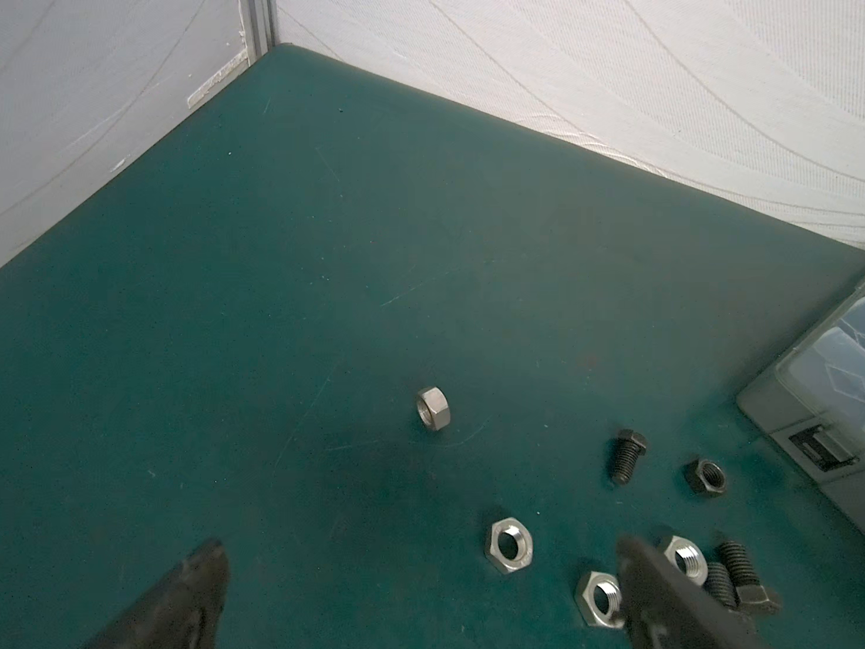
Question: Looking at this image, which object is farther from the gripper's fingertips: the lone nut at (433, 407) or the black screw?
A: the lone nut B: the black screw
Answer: B

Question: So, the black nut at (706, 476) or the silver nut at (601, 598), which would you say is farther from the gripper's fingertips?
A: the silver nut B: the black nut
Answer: B

